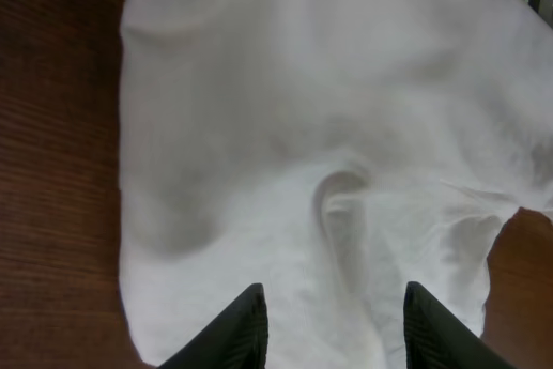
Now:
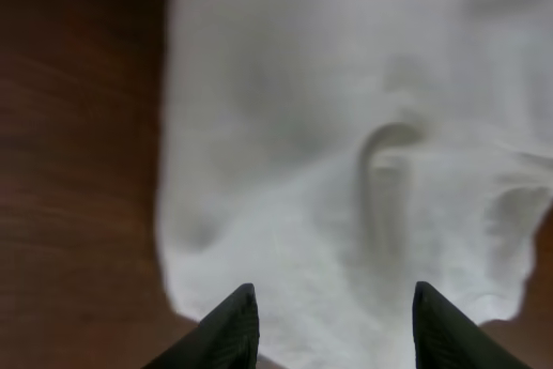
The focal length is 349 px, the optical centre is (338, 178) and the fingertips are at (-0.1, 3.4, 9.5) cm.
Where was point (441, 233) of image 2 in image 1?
[399, 263]
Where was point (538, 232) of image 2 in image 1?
[492, 256]
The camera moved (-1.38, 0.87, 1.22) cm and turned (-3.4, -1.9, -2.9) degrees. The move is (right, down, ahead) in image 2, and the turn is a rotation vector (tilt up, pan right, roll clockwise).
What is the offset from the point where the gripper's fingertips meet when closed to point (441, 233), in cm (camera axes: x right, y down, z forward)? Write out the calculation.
In image 1: (399, 263)
Lens distortion: small
Without the rotation = (399, 263) rotated by (3.4, 1.9, 2.9) degrees = (406, 245)
Parallax in x = 406 - 441 = -35 px
Pixels from centre = 406 - 338 = 68 px
Depth = (focal length · move right - pixels from centre · move ahead) / parallax = (349 · (-1.38) - 68 · 1.22) / (-35) = (-481.62 - 82.96) / (-35) = -564.58 / (-35) = 16.1 cm
Right of the camera = (x - centre x) · depth / focal length = (441 - 338) · 16.1 / 349 = 4.8 cm
Down from the camera = (y - centre y) · depth / focal length = (233 - 178) · 16.1 / 349 = 2.5 cm
Offset = (right, down, depth) - fingertips = (4.8, 2.5, 16.1) - (-0.1, 3.4, 9.5) = (4.9, -0.9, 6.6) cm
Between the fingers? no
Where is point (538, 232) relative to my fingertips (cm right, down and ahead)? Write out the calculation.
In image 1: (492, 256)
Lens distortion: small
Without the rotation = (492, 256) rotated by (3.4, 1.9, 2.9) degrees = (500, 243)
Parallax in x = 500 - 538 = -38 px
Pixels from centre = 500 - 338 = 162 px
Depth = (focal length · move right - pixels from centre · move ahead) / parallax = (349 · (-1.38) - 162 · 1.22) / (-38) = (-481.62 - 197.64) / (-38) = -679.26 / (-38) = 17.9 cm
Right of the camera = (x - centre x) · depth / focal length = (538 - 338) · 17.9 / 349 = 10.3 cm
Down from the camera = (y - centre y) · depth / focal length = (232 - 178) · 17.9 / 349 = 2.8 cm
Offset = (right, down, depth) - fingertips = (10.3, 2.8, 17.9) - (-0.1, 3.4, 9.5) = (10.4, -0.6, 8.4) cm
Between the fingers? no
